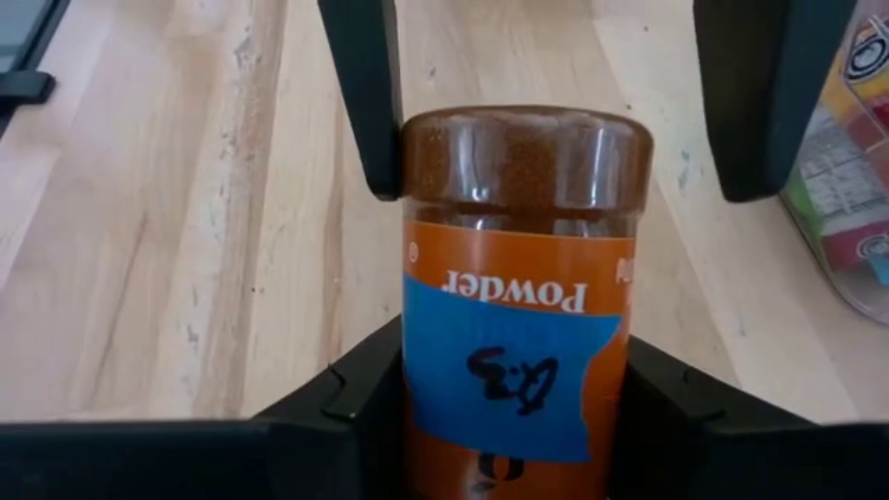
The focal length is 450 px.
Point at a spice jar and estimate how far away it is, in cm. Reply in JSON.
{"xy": [525, 174], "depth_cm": 6.5}
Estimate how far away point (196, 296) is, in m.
0.242
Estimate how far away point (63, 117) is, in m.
0.312
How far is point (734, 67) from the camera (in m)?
0.083
